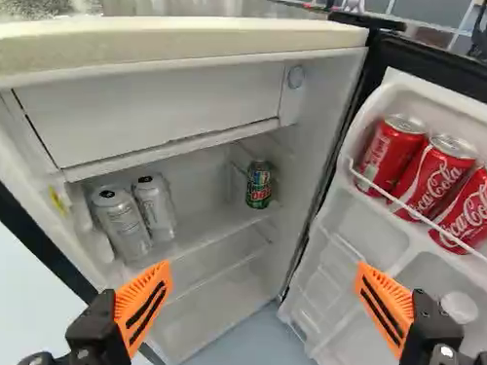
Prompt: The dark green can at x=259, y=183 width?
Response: 6.1 cm

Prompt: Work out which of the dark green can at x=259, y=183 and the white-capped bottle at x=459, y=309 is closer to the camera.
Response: The white-capped bottle

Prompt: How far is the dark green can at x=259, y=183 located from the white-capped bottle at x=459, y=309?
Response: 41.5 cm

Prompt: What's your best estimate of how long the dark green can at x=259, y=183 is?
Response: 11.9 cm

